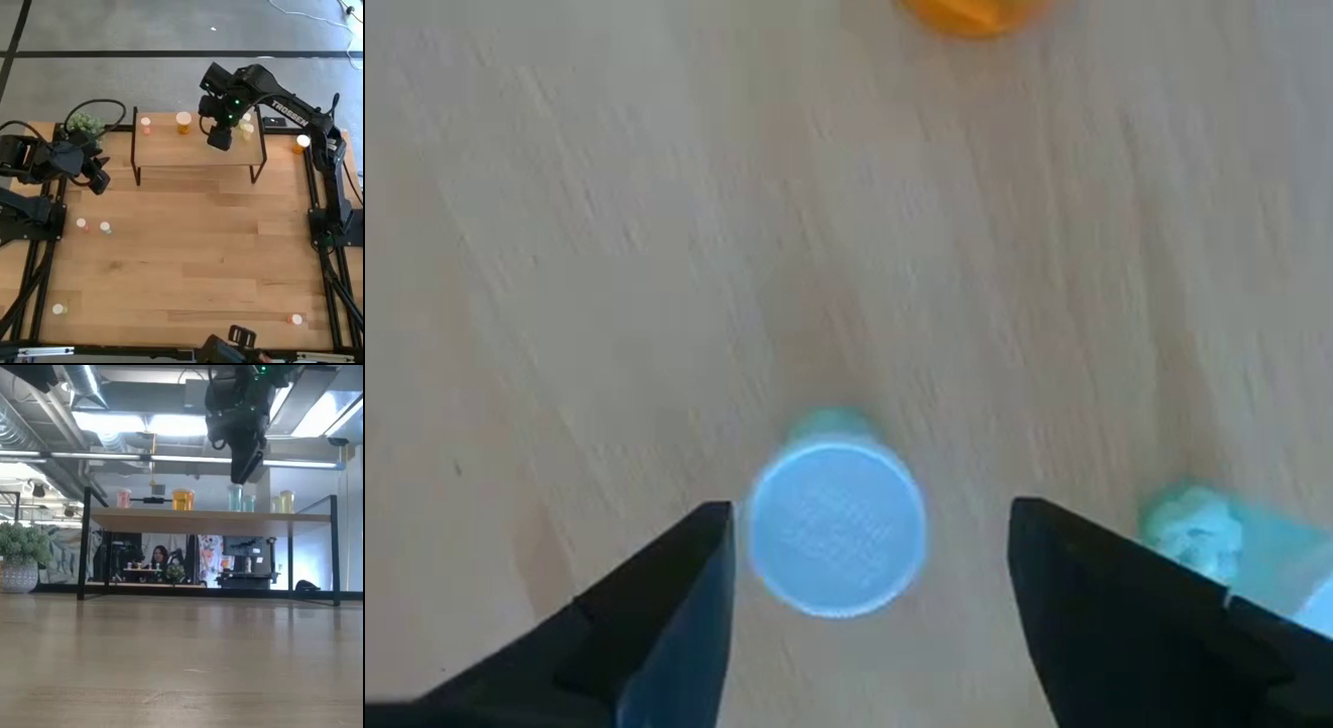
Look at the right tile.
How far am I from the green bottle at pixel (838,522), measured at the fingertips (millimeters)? about 5 mm
